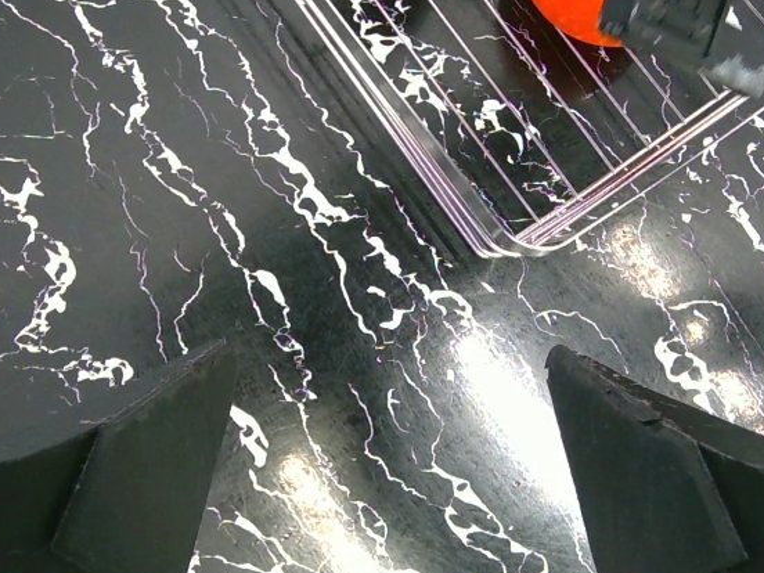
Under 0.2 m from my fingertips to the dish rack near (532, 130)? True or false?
false

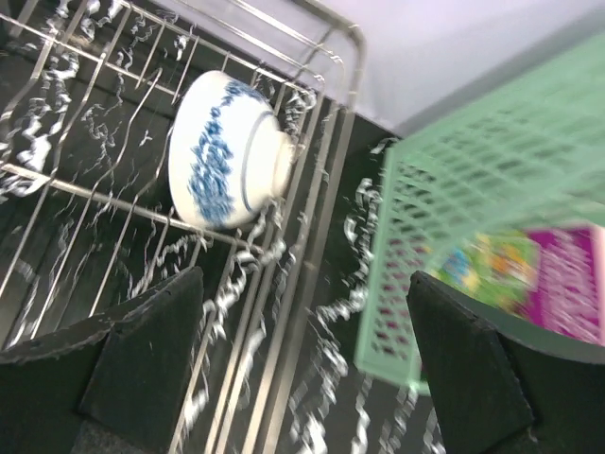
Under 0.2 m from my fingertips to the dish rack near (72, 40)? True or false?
false

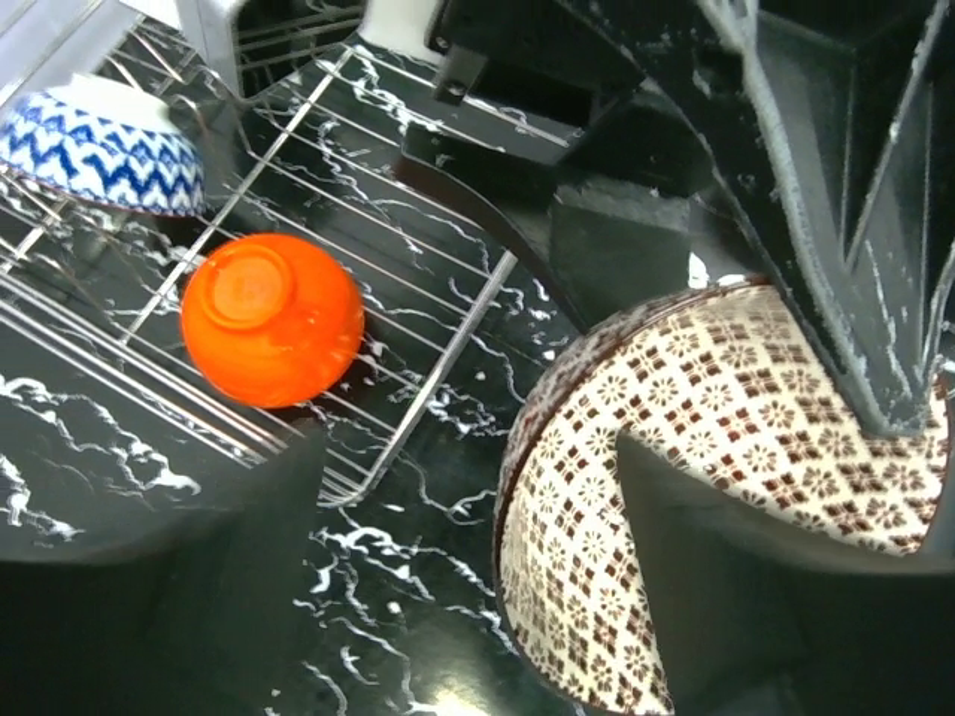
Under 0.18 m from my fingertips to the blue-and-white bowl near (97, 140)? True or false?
false

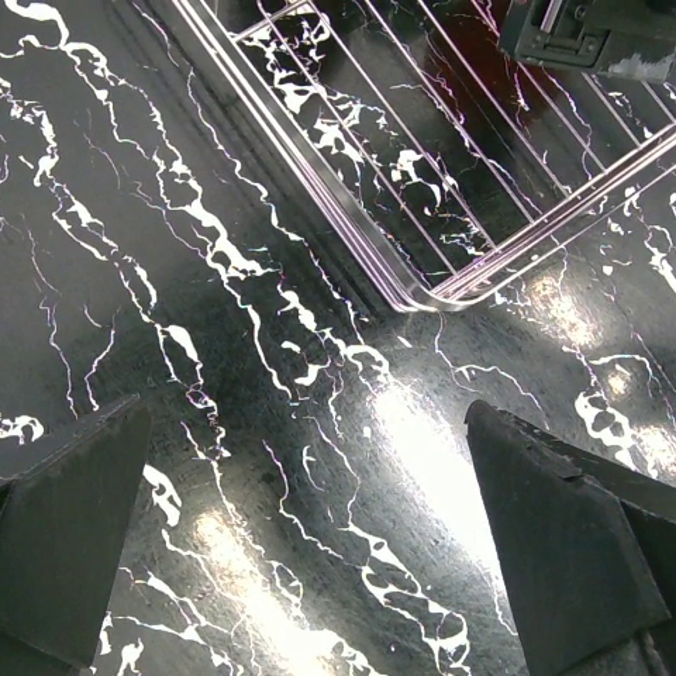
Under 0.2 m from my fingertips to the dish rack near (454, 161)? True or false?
false

